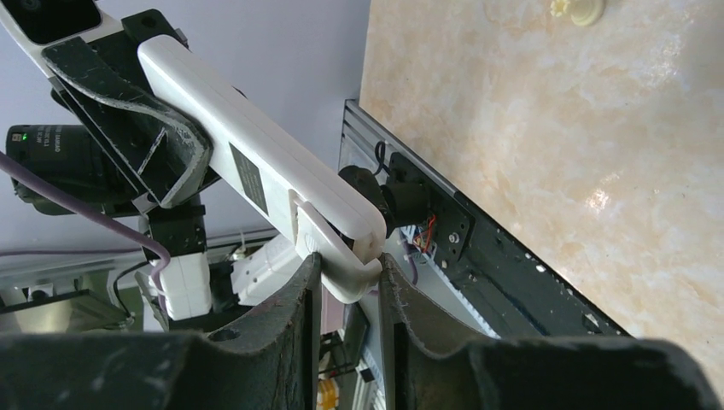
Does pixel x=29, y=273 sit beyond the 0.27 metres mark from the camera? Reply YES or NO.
YES
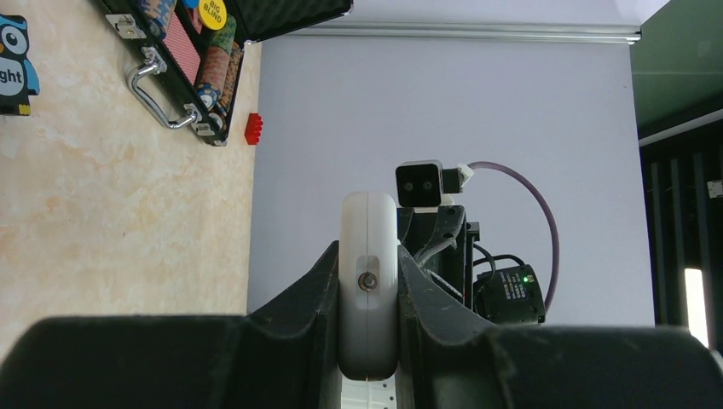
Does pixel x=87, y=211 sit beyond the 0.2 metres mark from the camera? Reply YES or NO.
YES
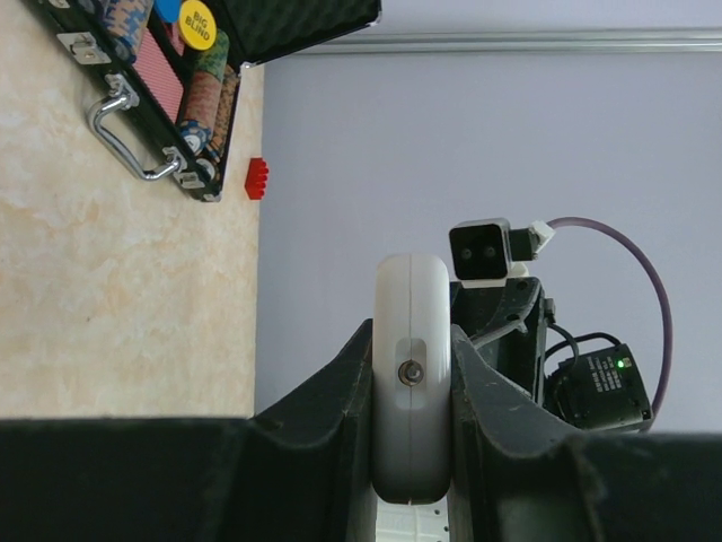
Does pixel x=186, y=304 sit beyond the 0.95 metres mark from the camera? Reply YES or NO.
NO
